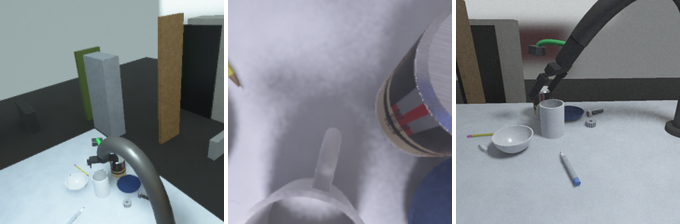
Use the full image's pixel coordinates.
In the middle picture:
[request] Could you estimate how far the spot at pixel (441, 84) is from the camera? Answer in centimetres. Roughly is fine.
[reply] The spot at pixel (441, 84) sits about 13 centimetres away.
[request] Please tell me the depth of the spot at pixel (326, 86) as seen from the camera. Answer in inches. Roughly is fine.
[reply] Roughly 9 inches from the viewpoint.
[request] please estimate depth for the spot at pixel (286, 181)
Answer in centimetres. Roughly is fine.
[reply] I'd say 22 centimetres.
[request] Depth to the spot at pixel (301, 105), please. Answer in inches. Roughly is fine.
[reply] It's about 9 inches away.
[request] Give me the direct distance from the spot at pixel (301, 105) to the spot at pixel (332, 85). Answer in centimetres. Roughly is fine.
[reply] Roughly 3 centimetres in a straight line.
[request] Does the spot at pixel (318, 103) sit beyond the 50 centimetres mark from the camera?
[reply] no
